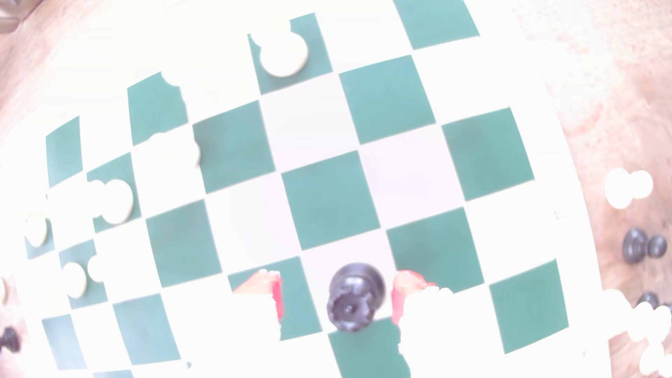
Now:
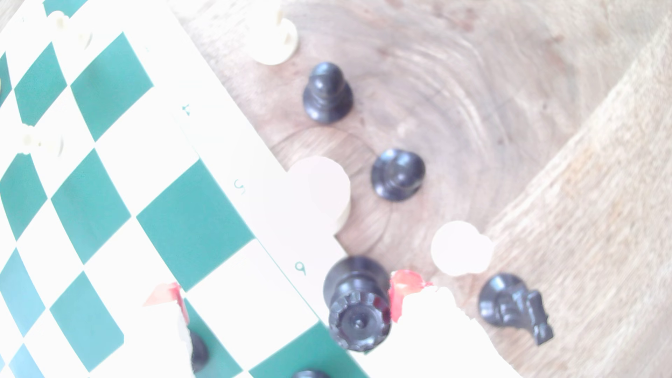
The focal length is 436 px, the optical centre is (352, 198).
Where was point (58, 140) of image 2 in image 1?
[416, 176]
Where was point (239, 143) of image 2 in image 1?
[584, 258]
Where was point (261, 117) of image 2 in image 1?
[600, 244]
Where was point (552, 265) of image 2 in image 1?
out of view
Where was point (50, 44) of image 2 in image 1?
[409, 54]
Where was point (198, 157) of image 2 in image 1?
[555, 257]
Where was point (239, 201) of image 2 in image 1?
[569, 299]
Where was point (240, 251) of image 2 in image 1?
[555, 334]
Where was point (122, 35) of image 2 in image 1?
[510, 107]
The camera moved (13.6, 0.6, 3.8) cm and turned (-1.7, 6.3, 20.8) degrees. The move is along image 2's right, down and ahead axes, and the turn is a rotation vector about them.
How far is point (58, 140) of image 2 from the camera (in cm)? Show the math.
In image 1: (416, 176)
Lens distortion: too large to triangulate
Depth by eye: about 15.1 cm
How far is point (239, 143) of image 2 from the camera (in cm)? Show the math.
In image 1: (584, 258)
Lens distortion: too large to triangulate
Depth by eye: about 15.5 cm
